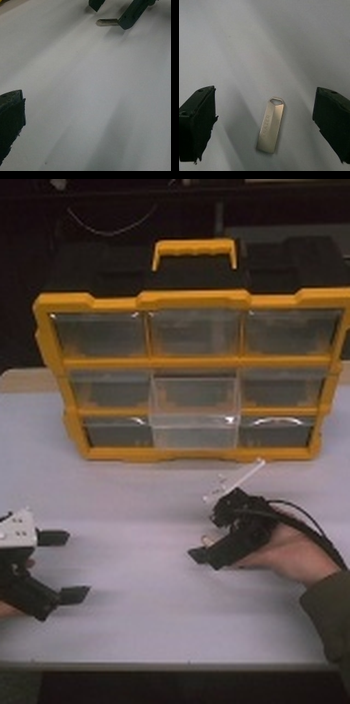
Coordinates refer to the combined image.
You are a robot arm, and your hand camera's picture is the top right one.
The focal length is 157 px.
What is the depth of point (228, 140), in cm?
11.2
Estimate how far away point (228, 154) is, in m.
0.109
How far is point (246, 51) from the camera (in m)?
0.139
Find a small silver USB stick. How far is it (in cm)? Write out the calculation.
Pixel: (271, 125)
Opposite edges: (265, 152), (276, 97)
Span in pixels = √((276 - 265)² + (152 - 97)²) = 56 px
Actual span ≈ 3.9 cm
Distance from the camera = focal length × actual span / span in pixels = 157 × 3.9 / 56 = 10.9 cm
